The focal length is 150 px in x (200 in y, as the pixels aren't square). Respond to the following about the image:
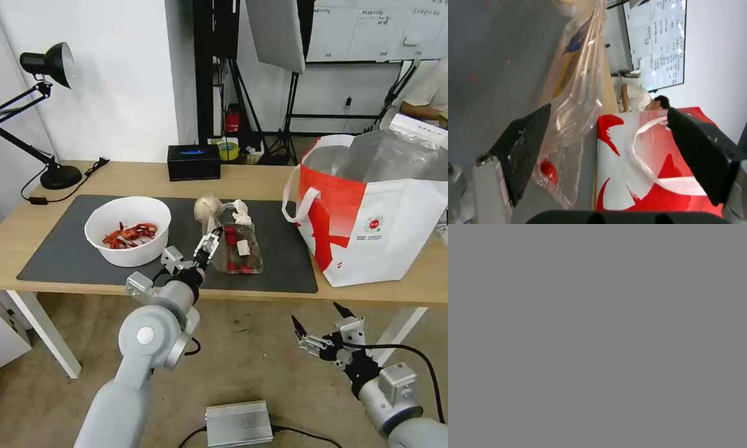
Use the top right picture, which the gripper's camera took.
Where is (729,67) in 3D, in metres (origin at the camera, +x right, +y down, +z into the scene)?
(2.382, -0.614, 2.692)

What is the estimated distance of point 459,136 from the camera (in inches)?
4.74

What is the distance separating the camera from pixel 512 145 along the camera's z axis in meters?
0.075

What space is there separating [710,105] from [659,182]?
3555mm

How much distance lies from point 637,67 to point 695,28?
1064mm

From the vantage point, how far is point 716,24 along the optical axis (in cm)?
248.3

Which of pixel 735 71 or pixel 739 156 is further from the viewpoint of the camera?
pixel 735 71

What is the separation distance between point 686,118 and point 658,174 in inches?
9.30

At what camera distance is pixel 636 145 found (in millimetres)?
359

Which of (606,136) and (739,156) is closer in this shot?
(739,156)

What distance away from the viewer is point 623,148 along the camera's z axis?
0.381 m

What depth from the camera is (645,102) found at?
229.8 centimetres

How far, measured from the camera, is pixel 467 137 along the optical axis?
0.125m

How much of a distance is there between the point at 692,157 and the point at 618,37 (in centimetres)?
316.0

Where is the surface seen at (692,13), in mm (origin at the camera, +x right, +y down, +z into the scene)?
(1590, -1237, 2489)

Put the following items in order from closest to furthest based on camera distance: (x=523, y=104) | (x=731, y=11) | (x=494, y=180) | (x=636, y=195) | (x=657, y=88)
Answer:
(x=494, y=180), (x=523, y=104), (x=636, y=195), (x=731, y=11), (x=657, y=88)

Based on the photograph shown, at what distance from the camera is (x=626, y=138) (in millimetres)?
390

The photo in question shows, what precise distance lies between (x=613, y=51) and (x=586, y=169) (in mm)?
3013

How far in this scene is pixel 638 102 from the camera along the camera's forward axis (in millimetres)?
2301

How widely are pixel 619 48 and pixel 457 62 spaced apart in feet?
10.482

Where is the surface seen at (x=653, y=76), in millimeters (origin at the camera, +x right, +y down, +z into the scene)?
(1178, -558, 3101)

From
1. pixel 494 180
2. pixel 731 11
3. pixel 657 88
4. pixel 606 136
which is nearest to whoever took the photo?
pixel 494 180

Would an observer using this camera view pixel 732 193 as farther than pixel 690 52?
No
